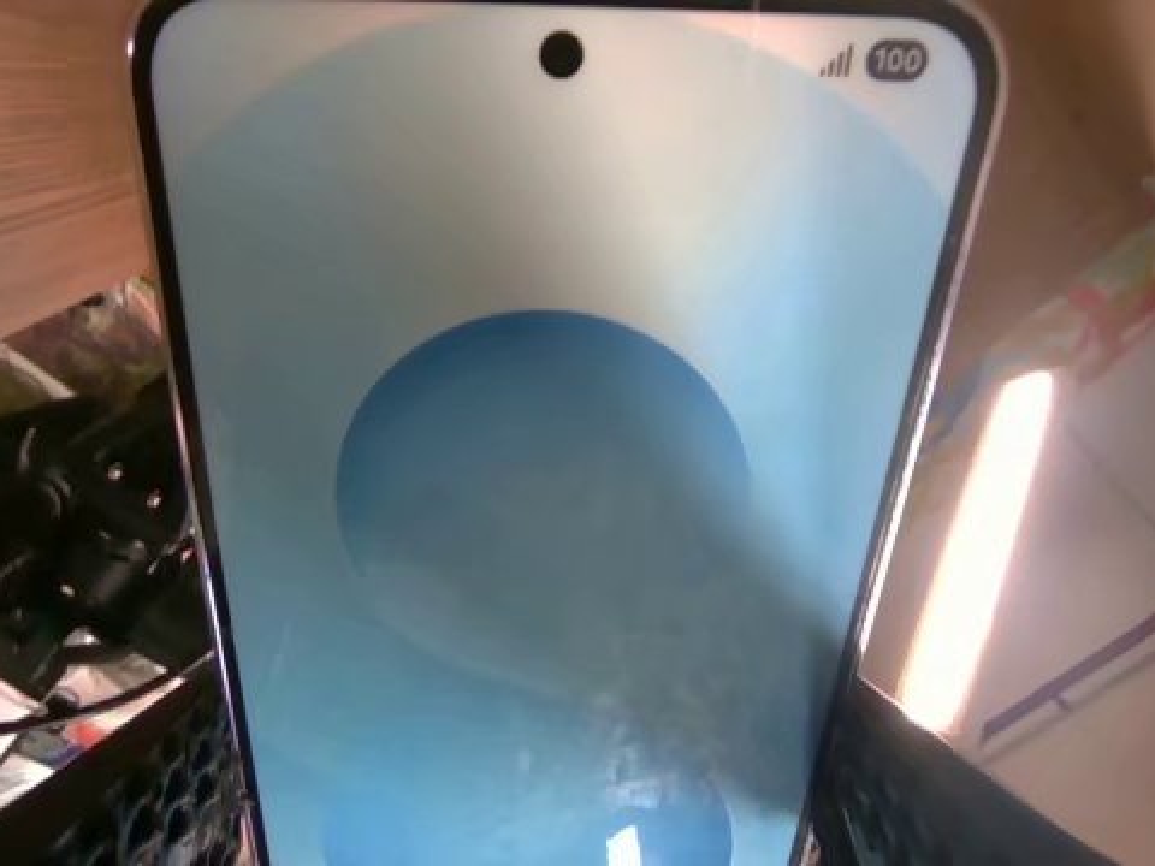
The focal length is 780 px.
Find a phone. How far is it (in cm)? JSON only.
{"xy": [559, 232], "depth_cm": 6.8}
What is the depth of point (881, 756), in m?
0.079
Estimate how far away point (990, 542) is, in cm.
191.2
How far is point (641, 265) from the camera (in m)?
0.069
